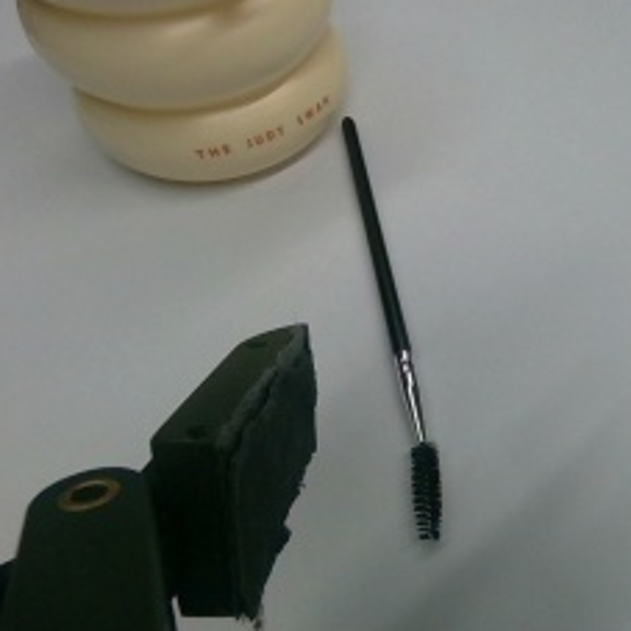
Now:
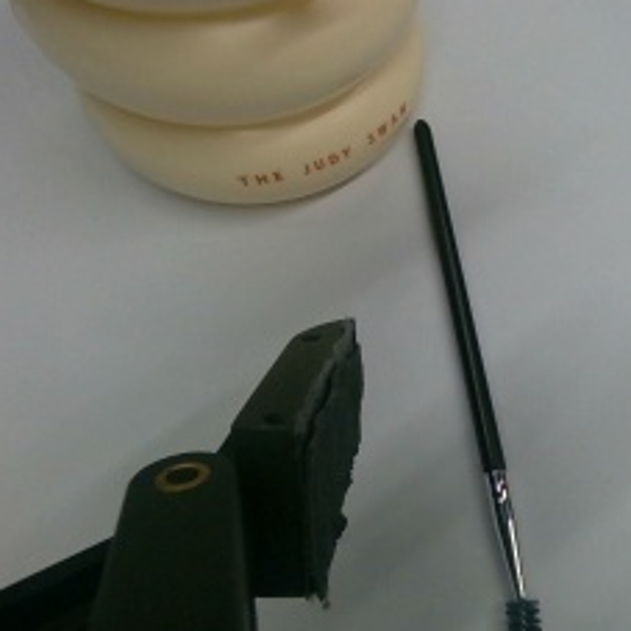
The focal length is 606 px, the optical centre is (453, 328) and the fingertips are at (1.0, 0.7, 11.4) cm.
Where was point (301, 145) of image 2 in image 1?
[242, 123]
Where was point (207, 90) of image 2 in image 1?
[162, 73]
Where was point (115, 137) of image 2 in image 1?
[97, 131]
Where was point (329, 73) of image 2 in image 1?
[258, 60]
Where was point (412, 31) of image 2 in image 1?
[331, 34]
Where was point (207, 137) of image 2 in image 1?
[167, 119]
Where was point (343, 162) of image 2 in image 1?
[279, 139]
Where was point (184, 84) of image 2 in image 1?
[145, 69]
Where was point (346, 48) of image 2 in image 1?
[271, 40]
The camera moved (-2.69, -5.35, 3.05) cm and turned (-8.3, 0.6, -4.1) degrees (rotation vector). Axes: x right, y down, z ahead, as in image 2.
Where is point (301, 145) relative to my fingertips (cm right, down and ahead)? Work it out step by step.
Match in image 1: (242, 123)
Lens distortion: small
Corrected for the turn = (242, 123) rotated by (8.3, -0.6, 4.1) degrees = (240, 2)
Parallax in y = 2 - 145 = -143 px
Pixels from centre = 2 - 328 = -326 px
Depth = (focal length × move down - pixels from centre × move ahead) / parallax = (606 × (-5.35) - (-326) × 3.05) / (-143) = (-3242.1 - (-994.3)) / (-143) = -2247.8 / (-143) = 15.7 cm
Right of the camera = (x - centre x) × depth / focal length = (301 - 453) × 15.7 / 606 = -3.9 cm
Down from the camera = (y - centre y) × depth / focal length = (145 - 328) × 15.7 / 606 = -4.7 cm
From the fingertips = (right, down, depth) - fingertips = (-3.9, -4.7, 15.7) - (1.0, 0.7, 11.4) = (-4.9, -5.4, 4.3) cm
Would closing now pinch that exact spot? no
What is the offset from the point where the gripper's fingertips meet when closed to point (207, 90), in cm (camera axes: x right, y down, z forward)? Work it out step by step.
Match in image 1: (162, 73)
Lens distortion: small
Corrected for the turn = (162, 73) rotated by (8.3, -0.6, 4.1) degrees = (154, -62)
Parallax in y = -62 - 90 = -152 px
Pixels from centre = -62 - 328 = -390 px
Depth = (focal length × move down - pixels from centre × move ahead) / parallax = (606 × (-5.35) - (-390) × 3.05) / (-152) = (-3242.1 - (-1189.5)) / (-152) = -2052.6 / (-152) = 13.5 cm
Right of the camera = (x - centre x) × depth / focal length = (207 - 453) × 13.5 / 606 = -5.5 cm
Down from the camera = (y - centre y) × depth / focal length = (90 - 328) × 13.5 / 606 = -5.3 cm
From the fingertips = (right, down, depth) - fingertips = (-5.5, -5.3, 13.5) - (1.0, 0.7, 11.4) = (-6.5, -6.0, 2.1) cm
Would closing now pinch that exact spot? no
